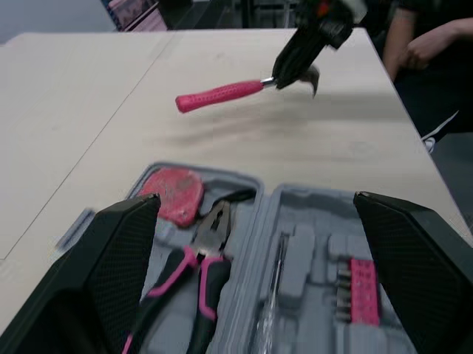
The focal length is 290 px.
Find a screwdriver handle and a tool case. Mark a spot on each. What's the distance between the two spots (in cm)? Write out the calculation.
Screwdriver handle: at (188, 102), depth ≈ 35.3 cm
Tool case: at (332, 226), depth ≈ 25.0 cm
Difference in the image plane ≈ 19.5 cm
Depth difference = 35.3 - 25.0 = 10.3 cm
Distance = √(difference in the image plane² + depth difference²) = √(19.5² + 10.3²) = 22.1 cm
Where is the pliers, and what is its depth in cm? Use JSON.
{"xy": [204, 251], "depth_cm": 22.9}
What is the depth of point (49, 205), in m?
0.300
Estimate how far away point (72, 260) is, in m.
0.060
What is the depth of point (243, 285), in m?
0.199
